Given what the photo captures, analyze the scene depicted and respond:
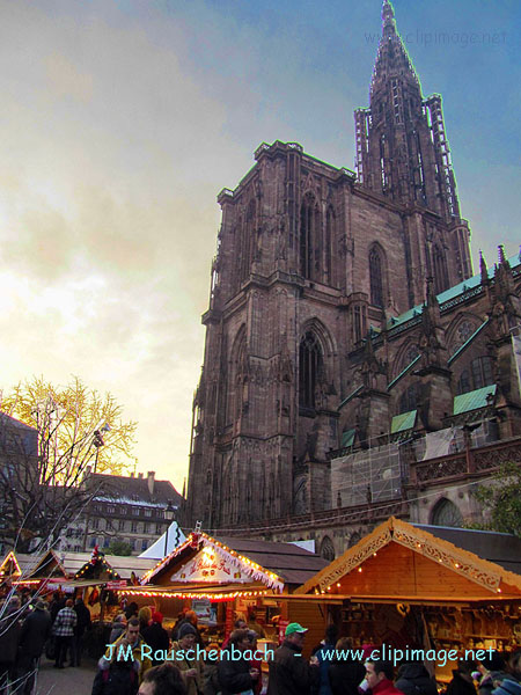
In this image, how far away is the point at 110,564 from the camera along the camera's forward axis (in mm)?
16859

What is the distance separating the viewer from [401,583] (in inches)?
328

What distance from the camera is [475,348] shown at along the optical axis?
29.8 metres

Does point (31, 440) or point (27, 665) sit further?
point (31, 440)

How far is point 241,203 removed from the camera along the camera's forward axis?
48.8 meters

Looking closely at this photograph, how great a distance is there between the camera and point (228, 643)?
222 inches

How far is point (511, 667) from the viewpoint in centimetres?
460

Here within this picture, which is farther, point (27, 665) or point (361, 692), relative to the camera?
point (27, 665)

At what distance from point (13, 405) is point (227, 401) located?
20847 millimetres

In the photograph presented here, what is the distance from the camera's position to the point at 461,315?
3309 centimetres

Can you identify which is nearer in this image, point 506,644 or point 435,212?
point 506,644

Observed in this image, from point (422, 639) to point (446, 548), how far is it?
1757 mm

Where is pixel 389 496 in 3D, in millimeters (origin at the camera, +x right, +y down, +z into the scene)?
(6314, 7277, 26625)

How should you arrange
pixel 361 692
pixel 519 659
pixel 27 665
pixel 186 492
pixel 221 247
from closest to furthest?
pixel 519 659
pixel 361 692
pixel 27 665
pixel 186 492
pixel 221 247

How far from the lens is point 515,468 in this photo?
14.6 metres

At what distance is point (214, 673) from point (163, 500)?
206 ft

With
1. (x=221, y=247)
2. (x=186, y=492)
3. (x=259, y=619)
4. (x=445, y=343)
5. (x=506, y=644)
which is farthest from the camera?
(x=221, y=247)

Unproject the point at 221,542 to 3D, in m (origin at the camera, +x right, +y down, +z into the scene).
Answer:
(-0.87, 4.38, 12.22)

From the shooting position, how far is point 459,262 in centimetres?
4916

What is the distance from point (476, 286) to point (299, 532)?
698 inches

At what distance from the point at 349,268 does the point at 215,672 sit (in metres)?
40.4

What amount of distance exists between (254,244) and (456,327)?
17.4 m

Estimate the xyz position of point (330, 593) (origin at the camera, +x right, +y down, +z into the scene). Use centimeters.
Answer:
(114, 400, 886)
